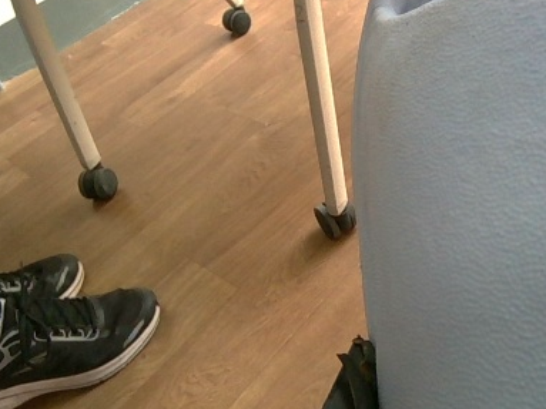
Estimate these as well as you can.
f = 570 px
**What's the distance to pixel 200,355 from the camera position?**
About 0.679 m from the camera.

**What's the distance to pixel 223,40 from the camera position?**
About 1.250 m from the camera.

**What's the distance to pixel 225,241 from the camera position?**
About 0.802 m from the camera.

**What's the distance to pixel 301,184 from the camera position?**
About 0.842 m from the camera.

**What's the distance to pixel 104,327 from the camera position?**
About 0.693 m from the camera.

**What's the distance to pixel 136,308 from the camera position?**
About 0.718 m from the camera.

